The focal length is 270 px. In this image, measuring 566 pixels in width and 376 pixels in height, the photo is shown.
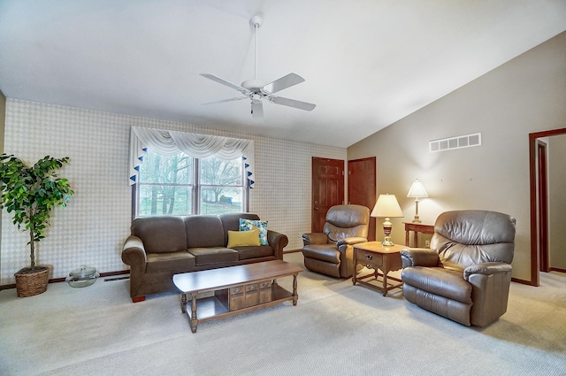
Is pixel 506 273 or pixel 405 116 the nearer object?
pixel 506 273

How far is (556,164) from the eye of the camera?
183 inches

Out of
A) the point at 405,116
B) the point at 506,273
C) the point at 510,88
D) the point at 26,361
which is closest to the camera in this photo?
the point at 26,361

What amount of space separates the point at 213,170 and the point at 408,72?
11.7ft

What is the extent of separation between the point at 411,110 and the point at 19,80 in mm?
5924

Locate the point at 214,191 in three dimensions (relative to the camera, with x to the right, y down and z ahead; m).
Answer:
(-1.27, 0.07, 5.06)

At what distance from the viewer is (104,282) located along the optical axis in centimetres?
384

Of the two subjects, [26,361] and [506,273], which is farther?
[506,273]

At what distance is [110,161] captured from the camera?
418cm

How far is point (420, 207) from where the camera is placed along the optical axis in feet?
16.9

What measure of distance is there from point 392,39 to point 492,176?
2.69 m

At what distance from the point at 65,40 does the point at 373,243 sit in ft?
14.3

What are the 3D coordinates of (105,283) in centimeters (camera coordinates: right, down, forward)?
(-246, 133, 380)

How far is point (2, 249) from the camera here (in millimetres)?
3545

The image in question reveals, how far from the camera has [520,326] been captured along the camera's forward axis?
103 inches

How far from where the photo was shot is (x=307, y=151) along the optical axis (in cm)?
620

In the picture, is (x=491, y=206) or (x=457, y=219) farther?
(x=491, y=206)

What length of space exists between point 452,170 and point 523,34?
2055 mm

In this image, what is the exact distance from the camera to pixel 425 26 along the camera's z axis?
10.4 feet

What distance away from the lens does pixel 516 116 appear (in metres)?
4.03

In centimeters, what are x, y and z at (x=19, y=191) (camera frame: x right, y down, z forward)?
(-304, 4, 315)

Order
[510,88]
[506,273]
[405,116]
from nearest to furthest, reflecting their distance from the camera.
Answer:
[506,273]
[510,88]
[405,116]

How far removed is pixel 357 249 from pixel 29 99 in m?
4.84
